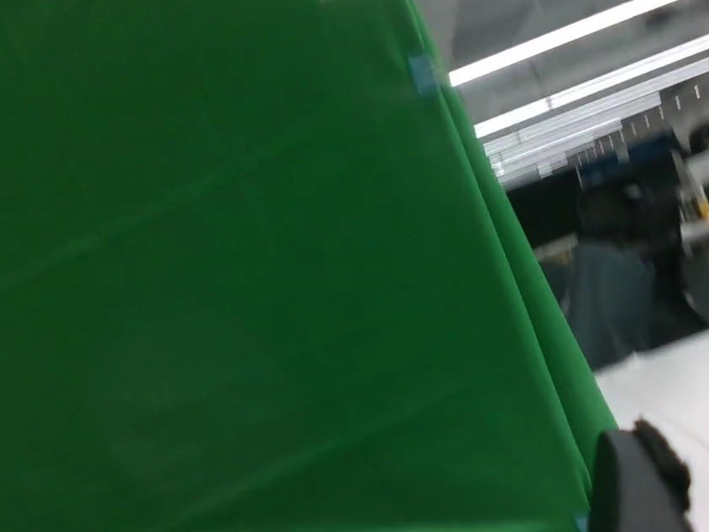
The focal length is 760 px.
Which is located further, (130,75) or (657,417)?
(657,417)

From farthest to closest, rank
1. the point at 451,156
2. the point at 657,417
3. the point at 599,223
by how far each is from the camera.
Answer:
the point at 599,223 → the point at 657,417 → the point at 451,156

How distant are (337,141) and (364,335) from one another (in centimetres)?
16.8

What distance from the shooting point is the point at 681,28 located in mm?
5059

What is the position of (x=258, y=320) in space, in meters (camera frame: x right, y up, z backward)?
(-0.082, -0.048, -0.670)

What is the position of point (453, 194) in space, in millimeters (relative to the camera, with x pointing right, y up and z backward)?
(84, 62, -647)

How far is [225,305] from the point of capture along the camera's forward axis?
67.2cm

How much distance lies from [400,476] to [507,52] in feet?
15.710

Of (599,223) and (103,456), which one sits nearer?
(103,456)

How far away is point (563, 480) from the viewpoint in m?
0.656

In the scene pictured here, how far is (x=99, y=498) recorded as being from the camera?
2.281ft

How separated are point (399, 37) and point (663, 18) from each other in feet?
16.748

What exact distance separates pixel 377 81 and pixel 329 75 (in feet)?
0.136

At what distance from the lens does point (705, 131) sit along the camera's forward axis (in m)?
2.755

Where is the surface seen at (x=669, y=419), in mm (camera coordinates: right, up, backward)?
(431, -211, -1005)

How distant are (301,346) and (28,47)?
0.347 meters

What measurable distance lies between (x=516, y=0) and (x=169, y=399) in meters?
4.372

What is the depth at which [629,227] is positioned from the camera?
248.7 centimetres

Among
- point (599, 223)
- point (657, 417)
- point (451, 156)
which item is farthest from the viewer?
point (599, 223)

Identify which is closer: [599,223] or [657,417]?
[657,417]

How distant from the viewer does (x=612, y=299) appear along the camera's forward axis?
1.381 metres

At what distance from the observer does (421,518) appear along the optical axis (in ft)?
2.210

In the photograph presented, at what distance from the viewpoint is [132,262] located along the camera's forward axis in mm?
679
